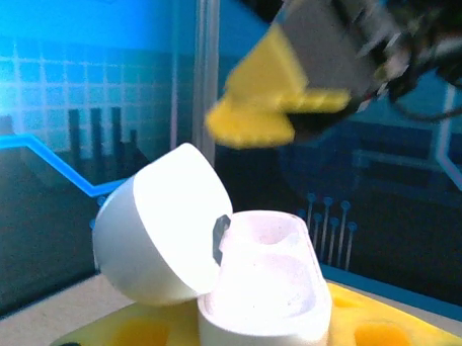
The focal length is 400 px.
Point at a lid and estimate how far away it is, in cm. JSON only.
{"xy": [159, 228], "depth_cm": 6.0}
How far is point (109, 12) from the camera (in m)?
0.668
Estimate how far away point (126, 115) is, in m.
0.732
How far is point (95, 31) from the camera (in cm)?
65.2
